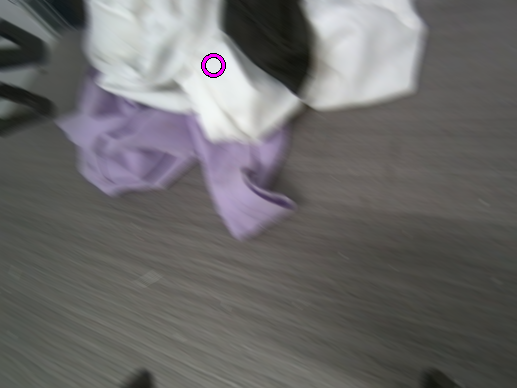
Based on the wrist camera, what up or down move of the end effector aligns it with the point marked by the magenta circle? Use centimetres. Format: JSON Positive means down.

{"down_cm": -9.6}

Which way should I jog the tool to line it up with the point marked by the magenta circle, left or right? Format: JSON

{"value": "left"}

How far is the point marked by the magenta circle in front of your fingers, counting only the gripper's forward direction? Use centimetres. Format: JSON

{"value_cm": 15.5}

